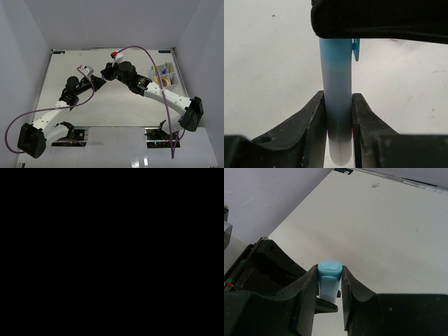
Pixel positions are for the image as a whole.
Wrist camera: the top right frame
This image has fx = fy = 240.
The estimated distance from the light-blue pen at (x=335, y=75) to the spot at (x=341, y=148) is 5.1 centimeters.
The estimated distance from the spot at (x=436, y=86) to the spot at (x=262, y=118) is 35.1 centimeters.
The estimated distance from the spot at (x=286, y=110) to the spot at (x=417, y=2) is 33.5 centimeters.
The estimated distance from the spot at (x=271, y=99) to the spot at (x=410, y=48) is 33.3 centimeters.
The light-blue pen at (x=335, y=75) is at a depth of 11.1 centimeters.
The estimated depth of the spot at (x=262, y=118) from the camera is 37.0 centimeters.
